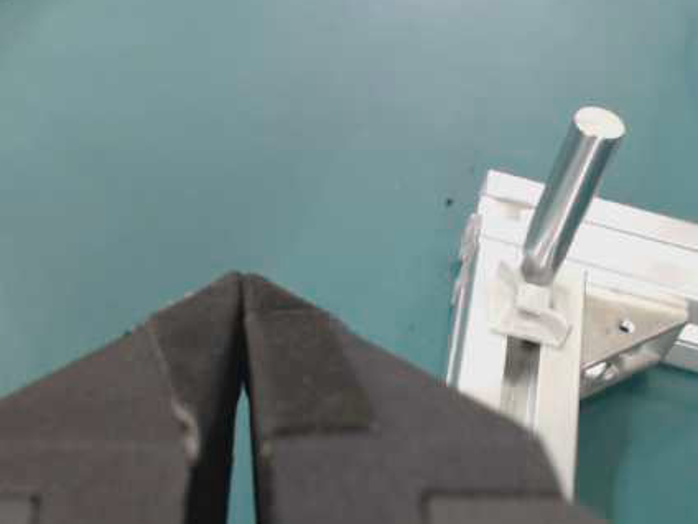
Q1. How wide must the gripper open to fit around the corner pin?
A1. 11 millimeters

Q2. Checking: how far is the corner pin from my camera right now?
A2. 256 millimeters

